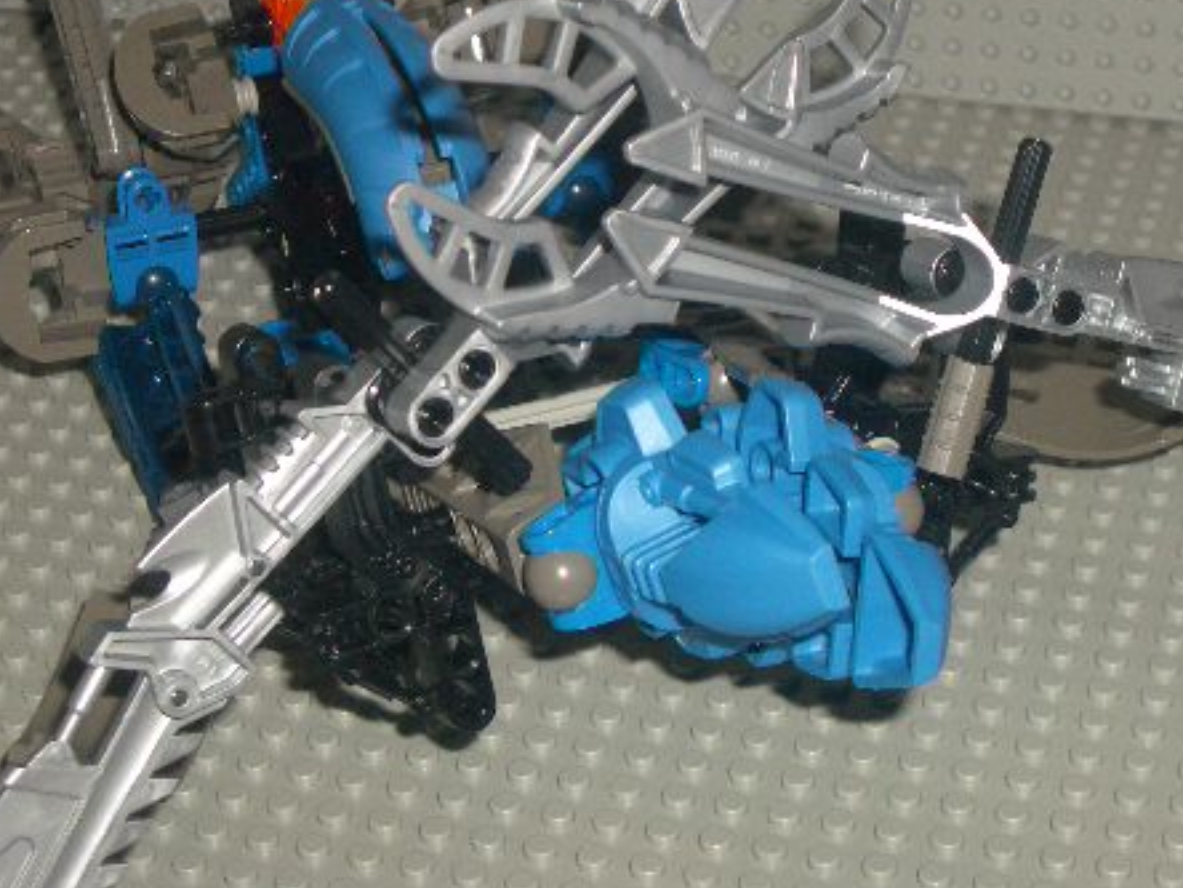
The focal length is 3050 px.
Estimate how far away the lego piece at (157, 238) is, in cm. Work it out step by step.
Edge pixels: (121, 174), (135, 306)
Real size: about 2.4 cm
Size in the image = sqrt((135 - 121)^2 + (306 - 174)^2) = 133 px
Depth = focal length * real size / size in the image = 3050 * 2.4 / 133 = 55.0 cm
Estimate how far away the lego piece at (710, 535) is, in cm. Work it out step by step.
Edge pixels: (524, 537), (950, 624)
Real size: about 6.3 cm
Size in the image = sqrt((950 - 524)^2 + (624 - 537)^2) = 435 px
Depth = focal length * real size / size in the image = 3050 * 6.3 / 435 = 44.2 cm
